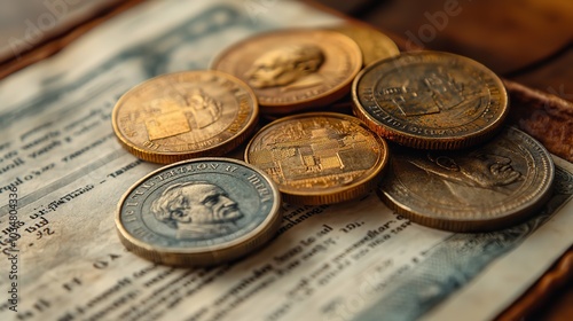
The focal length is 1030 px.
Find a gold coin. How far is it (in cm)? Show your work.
Position in the image: (470, 182)
Opposite edges: (378, 194), (552, 175)
Size in pixels = √((552 − 378)² + (194 − 175)²) = 175 px
Real size ≈ 2.6 cm
Depth = focal length × real size ÷ size in pixels = 1030 × 2.6 ÷ 175 = 15.3 cm
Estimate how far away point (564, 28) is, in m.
0.190
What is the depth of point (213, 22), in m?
0.203
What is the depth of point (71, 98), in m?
0.184
